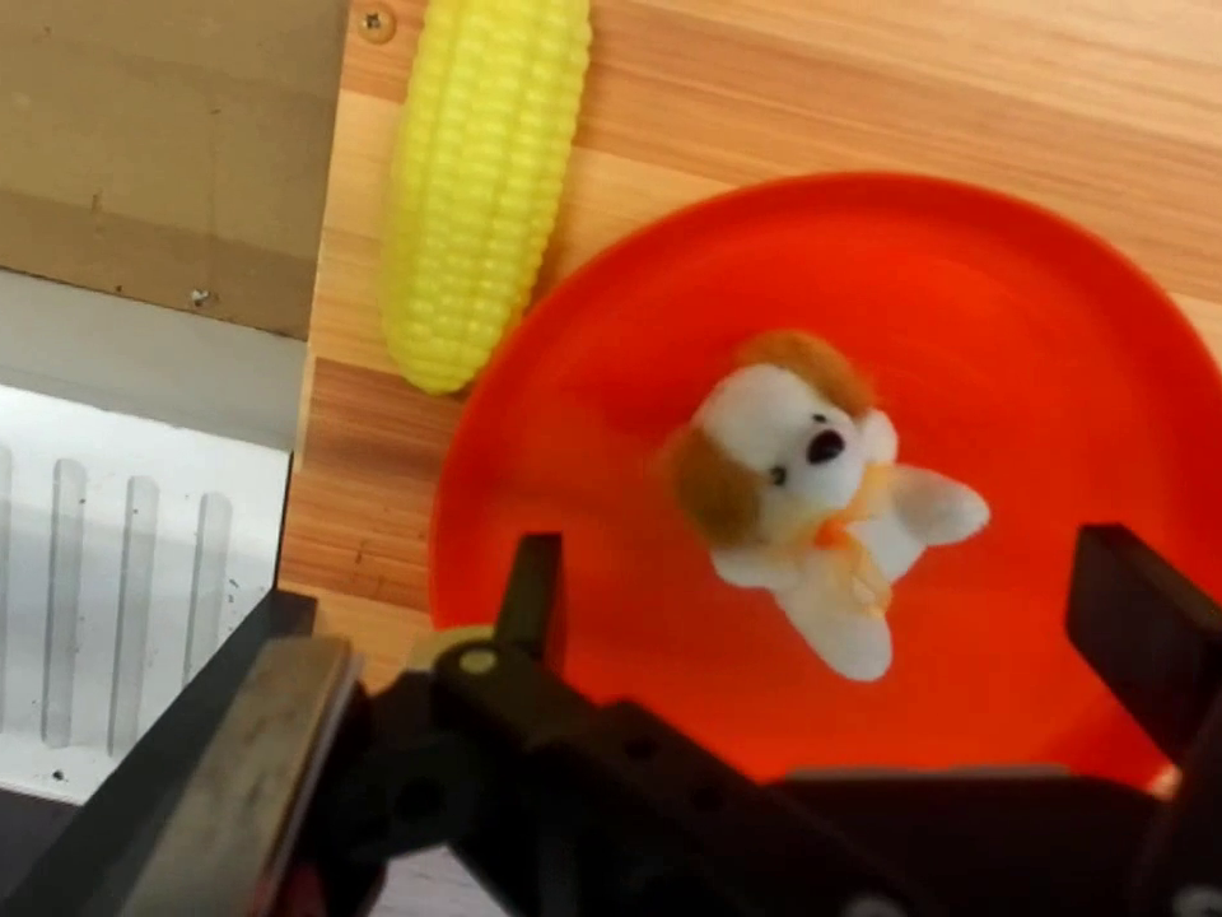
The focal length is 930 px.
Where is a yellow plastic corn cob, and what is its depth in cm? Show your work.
Pixel: (502, 61)
Edges: (391, 172), (557, 206)
Apparent size = sqrt((557 - 391)**2 + (206 - 172)**2) = 169 px
True size ~ 3.3 cm
Distance from the camera = focal length * true size / apparent size = 930 * 3.3 / 169 = 18.2 cm
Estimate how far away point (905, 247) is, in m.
0.202
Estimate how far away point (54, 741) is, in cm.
25.6
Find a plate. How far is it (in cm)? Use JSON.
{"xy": [1034, 358], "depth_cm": 21.1}
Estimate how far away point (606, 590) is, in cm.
22.3
